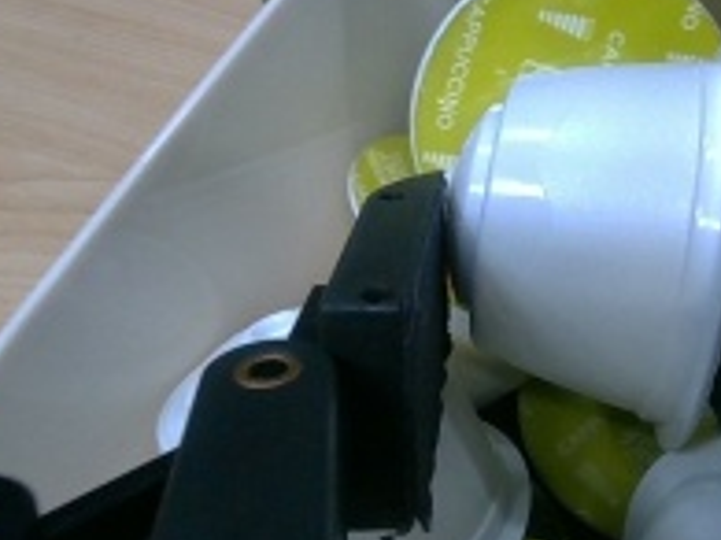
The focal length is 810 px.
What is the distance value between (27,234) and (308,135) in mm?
169

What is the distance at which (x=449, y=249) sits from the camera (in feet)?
0.315

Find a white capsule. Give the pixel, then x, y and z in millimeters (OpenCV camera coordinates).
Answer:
(604, 238), at (26, -3, 83)

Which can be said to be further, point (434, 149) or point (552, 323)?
point (434, 149)

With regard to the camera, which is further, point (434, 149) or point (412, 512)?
point (434, 149)

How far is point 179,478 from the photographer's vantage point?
6.1 cm

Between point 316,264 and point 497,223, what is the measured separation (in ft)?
0.170

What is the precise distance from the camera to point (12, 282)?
0.860 feet

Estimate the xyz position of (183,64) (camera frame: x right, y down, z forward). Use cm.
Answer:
(-6.5, -7.7, 30.8)

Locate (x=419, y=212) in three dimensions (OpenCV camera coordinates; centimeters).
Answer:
(0.7, -0.7, 9.1)

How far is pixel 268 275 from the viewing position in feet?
0.435

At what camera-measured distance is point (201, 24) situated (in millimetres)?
320

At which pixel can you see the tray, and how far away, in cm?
(208,223), 11.9 cm

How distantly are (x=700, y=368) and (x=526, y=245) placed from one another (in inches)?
0.90

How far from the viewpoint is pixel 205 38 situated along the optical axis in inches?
12.38

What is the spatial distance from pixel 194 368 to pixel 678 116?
74 mm

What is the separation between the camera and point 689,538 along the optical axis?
7.8 cm

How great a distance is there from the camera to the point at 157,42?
12.59 inches

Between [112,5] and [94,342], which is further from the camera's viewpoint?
[112,5]
